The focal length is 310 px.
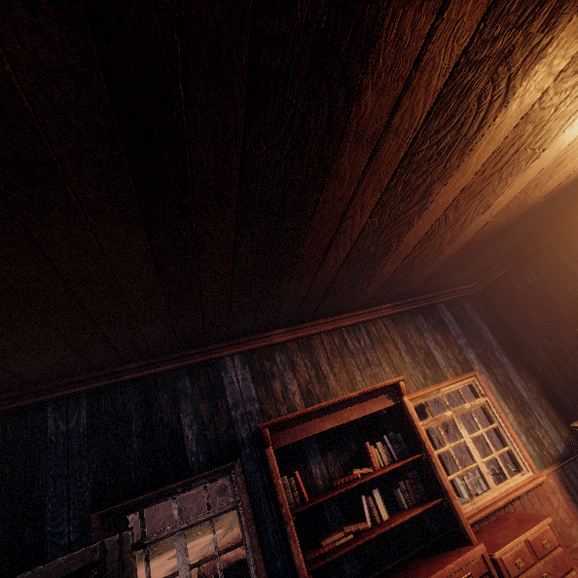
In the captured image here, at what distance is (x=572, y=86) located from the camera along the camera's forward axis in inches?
92.6

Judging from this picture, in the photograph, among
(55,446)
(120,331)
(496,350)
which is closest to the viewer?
(120,331)

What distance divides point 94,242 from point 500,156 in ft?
11.3

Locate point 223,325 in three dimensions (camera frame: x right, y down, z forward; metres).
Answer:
(-0.83, 0.47, 3.98)

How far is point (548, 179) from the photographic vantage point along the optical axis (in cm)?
347

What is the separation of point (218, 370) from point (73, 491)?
195cm

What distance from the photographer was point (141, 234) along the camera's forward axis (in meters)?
2.26

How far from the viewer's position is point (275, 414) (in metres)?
4.16

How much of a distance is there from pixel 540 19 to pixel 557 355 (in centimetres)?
498

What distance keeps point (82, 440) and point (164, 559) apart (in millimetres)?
25202

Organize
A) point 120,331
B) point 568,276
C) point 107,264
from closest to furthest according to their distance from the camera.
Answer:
point 107,264 → point 120,331 → point 568,276

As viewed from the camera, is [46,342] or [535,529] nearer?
[46,342]

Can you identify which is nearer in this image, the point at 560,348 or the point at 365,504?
the point at 365,504

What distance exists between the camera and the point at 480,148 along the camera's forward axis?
104 inches

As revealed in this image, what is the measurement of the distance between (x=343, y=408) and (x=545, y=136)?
137 inches

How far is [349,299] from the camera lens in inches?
182

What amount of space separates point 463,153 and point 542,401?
4.79 meters

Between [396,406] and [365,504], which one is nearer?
[365,504]

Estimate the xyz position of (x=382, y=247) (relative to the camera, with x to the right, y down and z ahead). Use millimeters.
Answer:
(1093, -474, 3582)

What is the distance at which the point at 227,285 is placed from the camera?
320 cm

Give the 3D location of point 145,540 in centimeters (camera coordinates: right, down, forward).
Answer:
(-148, 261, 322)

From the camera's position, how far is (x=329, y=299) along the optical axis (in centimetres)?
437

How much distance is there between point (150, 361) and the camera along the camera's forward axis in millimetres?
4126
